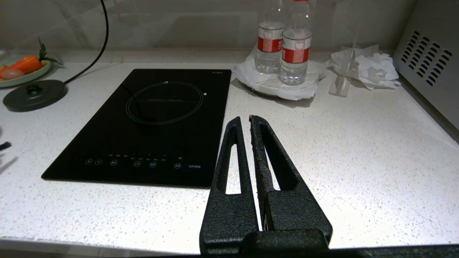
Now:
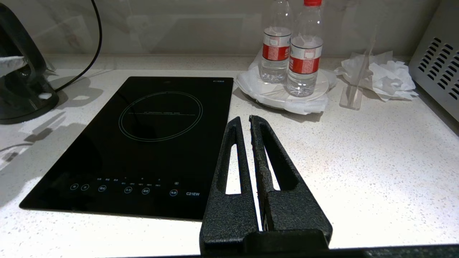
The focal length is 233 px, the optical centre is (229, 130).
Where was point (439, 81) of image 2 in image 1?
[418, 70]
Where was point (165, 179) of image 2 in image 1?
[170, 155]
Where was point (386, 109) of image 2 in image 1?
[371, 96]
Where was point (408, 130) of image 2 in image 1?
[389, 114]
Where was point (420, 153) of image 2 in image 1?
[399, 133]
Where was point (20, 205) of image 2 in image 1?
[42, 177]
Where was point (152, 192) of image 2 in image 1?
[158, 165]
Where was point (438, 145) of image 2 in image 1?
[415, 126]
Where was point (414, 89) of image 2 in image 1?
[397, 79]
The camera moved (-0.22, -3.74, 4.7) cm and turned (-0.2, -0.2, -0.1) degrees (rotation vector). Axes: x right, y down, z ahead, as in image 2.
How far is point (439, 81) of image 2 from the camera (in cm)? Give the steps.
Match in image 1: (418, 70)
Lens distortion: small
Without the rotation = (418, 70) rotated by (0.2, 0.2, 0.1) degrees = (420, 69)
Parallax in x = 420 − 439 = -19 px
Pixels from centre = 420 − 229 = 191 px
Depth = (focal length × move right − pixels from centre × move ahead) / parallax = (233 × (-0.22) − 191 × 4.7) / (-19) = (-51.26 − 897.7) / (-19) = -948.96 / (-19) = 49.9 cm
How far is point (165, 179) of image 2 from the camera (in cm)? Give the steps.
Match in image 1: (170, 155)
Lens distortion: small
Without the rotation = (170, 155) rotated by (0.2, 0.2, 0.1) degrees = (171, 154)
Parallax in y = 154 − 179 = -25 px
Pixels from centre = 154 − 130 = 24 px
Depth = (focal length × move down − pixels from centre × move ahead) / parallax = (233 × (-3.74) − 24 × 4.7) / (-25) = (-871.42 − 112.8) / (-25) = -984.22 / (-25) = 39.4 cm
